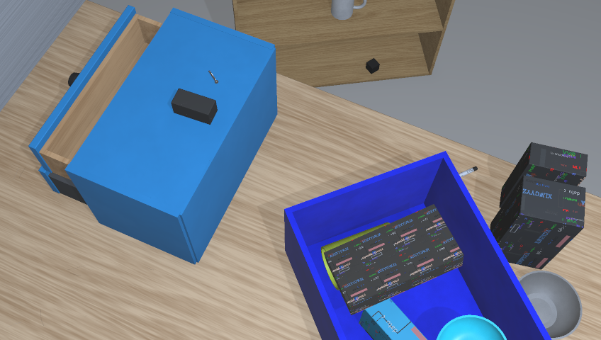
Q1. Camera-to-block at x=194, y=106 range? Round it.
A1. The image puts the block at x=194, y=106 at a depth of 0.99 meters.

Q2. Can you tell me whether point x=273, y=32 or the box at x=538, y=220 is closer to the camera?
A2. Of the two, point x=273, y=32 and the box at x=538, y=220, the one nearest the camera is the box at x=538, y=220.

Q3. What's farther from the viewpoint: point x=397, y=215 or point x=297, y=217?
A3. Out of point x=397, y=215 and point x=297, y=217, the one further from the camera is point x=397, y=215.

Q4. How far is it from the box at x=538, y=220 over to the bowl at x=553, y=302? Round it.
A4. The vector from the box at x=538, y=220 to the bowl at x=553, y=302 has a length of 0.20 meters.

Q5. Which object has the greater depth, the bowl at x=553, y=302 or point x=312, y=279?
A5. As for the bowl at x=553, y=302 and point x=312, y=279, the farther away is the bowl at x=553, y=302.

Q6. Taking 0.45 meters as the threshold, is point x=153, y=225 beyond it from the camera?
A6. Yep

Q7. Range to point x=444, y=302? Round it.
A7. From the lens, point x=444, y=302 is about 1.10 meters away.

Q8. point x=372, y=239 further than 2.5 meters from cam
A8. Nope

